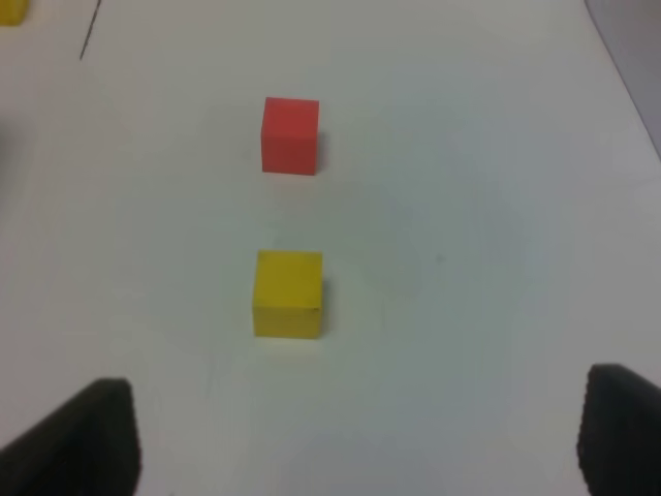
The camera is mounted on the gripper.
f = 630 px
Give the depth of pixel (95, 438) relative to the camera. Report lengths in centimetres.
Its depth is about 10.1 cm.
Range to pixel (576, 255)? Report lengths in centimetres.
45.2 cm or so.
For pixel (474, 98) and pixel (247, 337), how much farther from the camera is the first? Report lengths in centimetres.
Approximately 16.0 cm.
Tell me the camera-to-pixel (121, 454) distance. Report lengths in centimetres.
11.1 cm from the camera.
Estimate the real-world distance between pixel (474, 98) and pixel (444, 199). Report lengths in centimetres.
About 12.8 cm apart.
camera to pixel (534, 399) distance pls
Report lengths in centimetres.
About 38.0 cm.
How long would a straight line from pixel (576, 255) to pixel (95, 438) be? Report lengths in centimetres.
About 41.0 cm.
